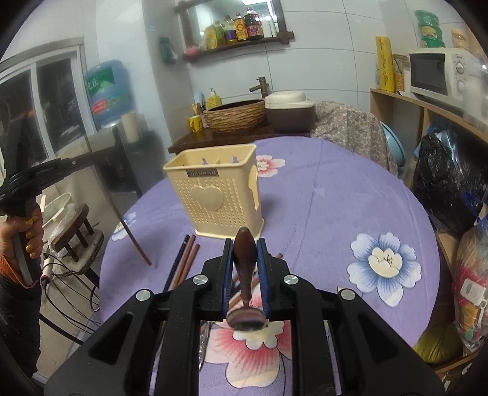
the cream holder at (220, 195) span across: 0.136 metres.
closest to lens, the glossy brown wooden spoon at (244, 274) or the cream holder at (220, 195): The glossy brown wooden spoon.
